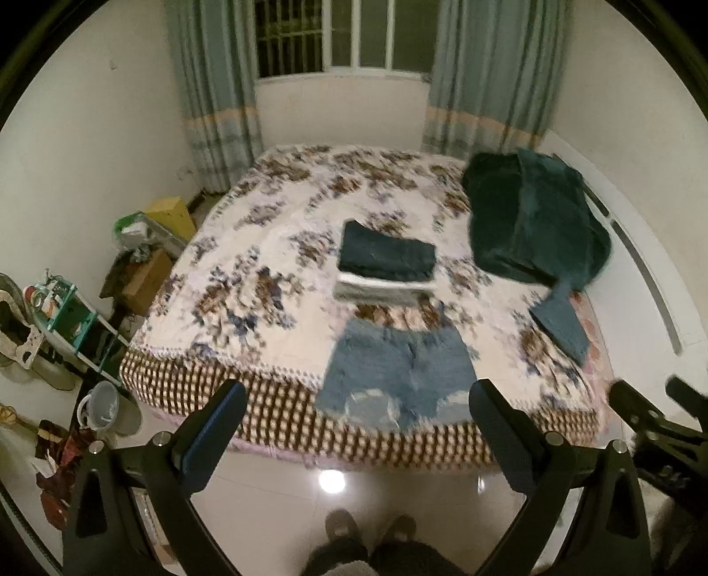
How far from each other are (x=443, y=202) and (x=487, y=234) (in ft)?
1.220

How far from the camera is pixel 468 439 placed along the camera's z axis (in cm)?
61.3

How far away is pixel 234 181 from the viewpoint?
206.0cm

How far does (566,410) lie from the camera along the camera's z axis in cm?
63.4

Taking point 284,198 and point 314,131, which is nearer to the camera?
point 284,198

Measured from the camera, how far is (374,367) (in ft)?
2.408

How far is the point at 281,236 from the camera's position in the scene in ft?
3.504

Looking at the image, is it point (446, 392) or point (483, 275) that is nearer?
point (446, 392)

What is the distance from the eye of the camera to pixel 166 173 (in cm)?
165.7

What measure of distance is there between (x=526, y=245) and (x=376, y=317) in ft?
2.082

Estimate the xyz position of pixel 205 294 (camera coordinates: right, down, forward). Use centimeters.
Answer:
(-55.6, -2.2, 88.7)

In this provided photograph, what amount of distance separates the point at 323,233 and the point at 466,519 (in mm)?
1370

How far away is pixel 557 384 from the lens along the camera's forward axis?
0.693m

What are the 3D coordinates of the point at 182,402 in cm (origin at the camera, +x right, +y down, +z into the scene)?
(-52.5, 30.8, 65.1)

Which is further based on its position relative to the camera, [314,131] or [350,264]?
[314,131]

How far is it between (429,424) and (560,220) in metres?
0.920

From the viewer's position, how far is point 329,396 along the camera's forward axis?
0.680 m
